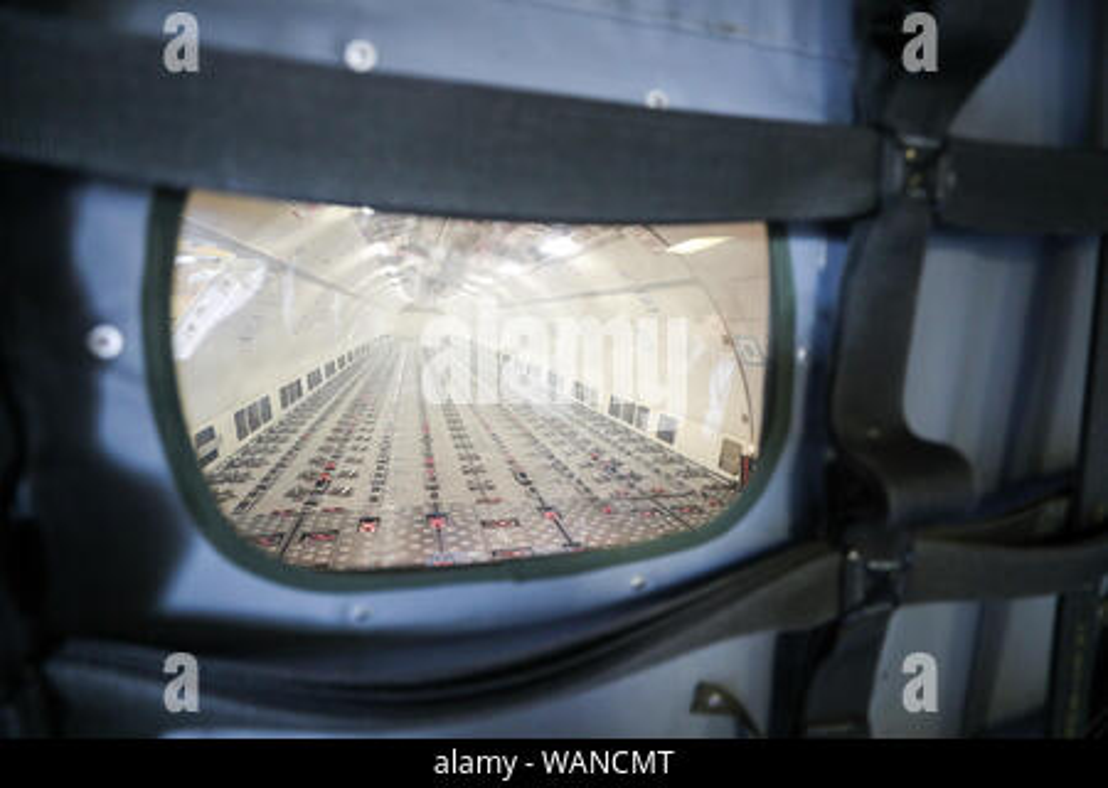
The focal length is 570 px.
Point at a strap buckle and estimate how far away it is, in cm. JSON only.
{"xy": [875, 572], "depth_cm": 37.8}
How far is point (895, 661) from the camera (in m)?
0.450
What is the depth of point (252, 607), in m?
0.343
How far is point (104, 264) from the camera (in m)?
0.305
